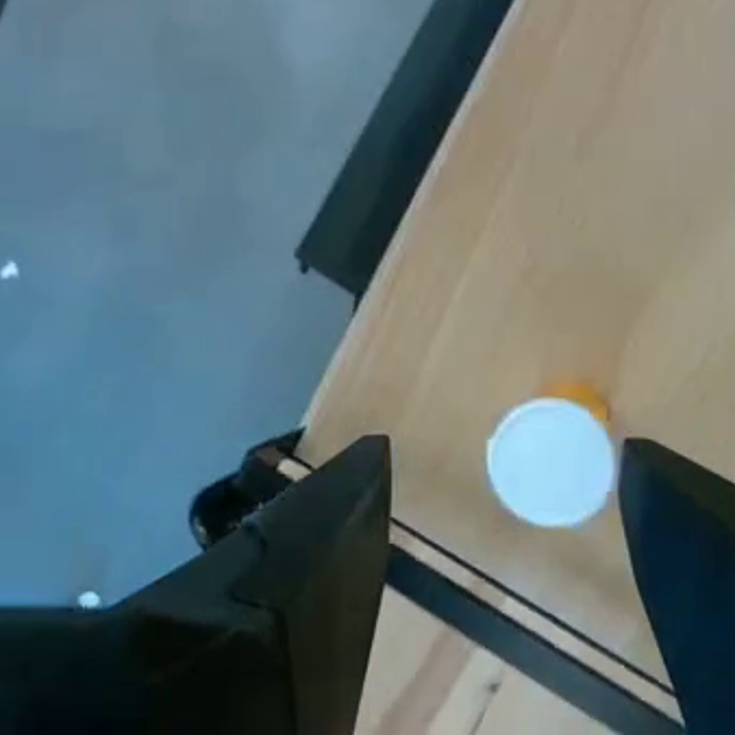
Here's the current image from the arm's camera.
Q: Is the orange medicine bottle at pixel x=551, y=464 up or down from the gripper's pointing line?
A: Down.
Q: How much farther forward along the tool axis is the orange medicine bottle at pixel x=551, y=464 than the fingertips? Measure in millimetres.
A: ~50 mm.
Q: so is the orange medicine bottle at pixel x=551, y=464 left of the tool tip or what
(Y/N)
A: N.
